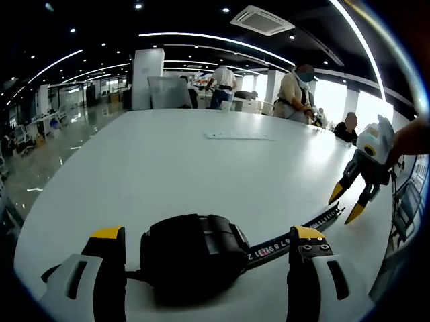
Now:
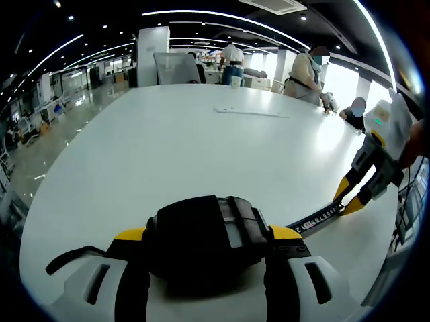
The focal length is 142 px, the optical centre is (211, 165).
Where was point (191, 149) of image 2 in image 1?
[181, 173]
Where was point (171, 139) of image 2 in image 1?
[163, 163]
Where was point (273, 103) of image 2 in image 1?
[262, 126]
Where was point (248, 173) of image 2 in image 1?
[236, 195]
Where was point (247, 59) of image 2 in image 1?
[238, 81]
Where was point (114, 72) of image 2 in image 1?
[109, 92]
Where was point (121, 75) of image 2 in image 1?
[116, 96]
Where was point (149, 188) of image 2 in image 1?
[142, 209]
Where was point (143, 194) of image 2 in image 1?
[136, 215]
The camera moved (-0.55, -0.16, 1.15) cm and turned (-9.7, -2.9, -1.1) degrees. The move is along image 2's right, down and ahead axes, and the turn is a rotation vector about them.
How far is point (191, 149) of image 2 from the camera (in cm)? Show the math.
Match in image 1: (181, 173)
Lens distortion: small
Without the rotation = (181, 173) rotated by (9.7, 2.9, 1.1) degrees = (188, 148)
Parallax in x = 188 - 191 = -3 px, too small to triangulate
Depth by eye ≈ 26.8 cm
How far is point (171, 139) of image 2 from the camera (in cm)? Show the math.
Match in image 1: (163, 163)
Lens distortion: small
Without the rotation = (163, 163) rotated by (9.7, 2.9, 1.1) degrees = (170, 138)
Parallax in x = 170 - 171 = -1 px, too small to triangulate
Depth by eye ≈ 29.0 cm
